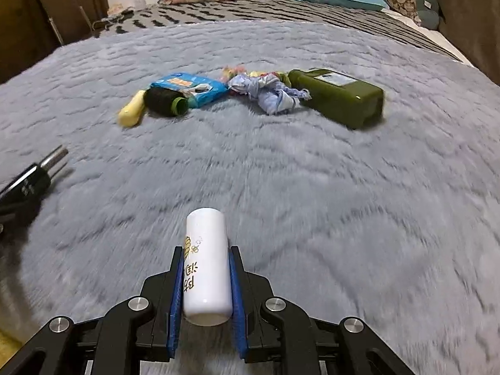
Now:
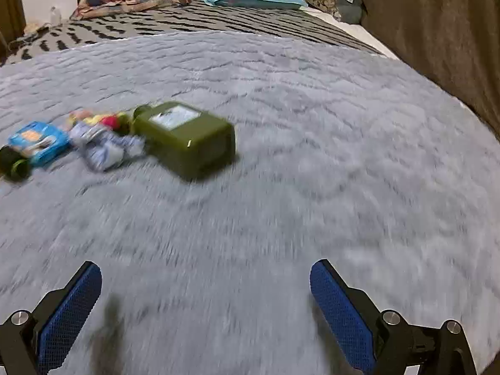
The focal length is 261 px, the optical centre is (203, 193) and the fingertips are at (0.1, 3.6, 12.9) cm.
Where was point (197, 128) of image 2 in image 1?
[360, 88]
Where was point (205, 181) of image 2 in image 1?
[365, 131]
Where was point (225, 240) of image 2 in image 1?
[394, 171]
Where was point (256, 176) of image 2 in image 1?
[400, 133]
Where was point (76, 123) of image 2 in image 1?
[236, 75]
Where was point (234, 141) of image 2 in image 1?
[382, 105]
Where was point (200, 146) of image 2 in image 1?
[366, 102]
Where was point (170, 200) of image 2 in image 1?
[344, 140]
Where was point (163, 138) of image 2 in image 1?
[331, 93]
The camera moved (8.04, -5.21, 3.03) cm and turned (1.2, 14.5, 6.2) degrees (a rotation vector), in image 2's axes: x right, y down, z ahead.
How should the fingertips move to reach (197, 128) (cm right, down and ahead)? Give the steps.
Match in image 1: (360, 88)
Lens distortion: too large to triangulate
Estimated depth ≈ 17.9 cm
Right of the camera = (x - centre x) · depth / focal length = (197 - 203) · 17.9 / 261 = -0.4 cm
Down from the camera = (y - centre y) · depth / focal length = (128 - 193) · 17.9 / 261 = -4.5 cm
From the fingertips = (right, down, depth) - fingertips = (-0.4, -4.5, 17.9) - (0.1, 3.6, 12.9) = (-0.5, -8.1, 5.0) cm
Between the fingers? no
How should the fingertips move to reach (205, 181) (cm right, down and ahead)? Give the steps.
Match in image 1: (365, 131)
Lens distortion: too large to triangulate
Estimated depth ≈ 18.3 cm
Right of the camera = (x - centre x) · depth / focal length = (205 - 203) · 18.3 / 261 = 0.1 cm
Down from the camera = (y - centre y) · depth / focal length = (181 - 193) · 18.3 / 261 = -0.8 cm
From the fingertips = (right, down, depth) - fingertips = (0.1, -0.8, 18.3) - (0.1, 3.6, 12.9) = (0.0, -4.4, 5.4) cm
Between the fingers? no
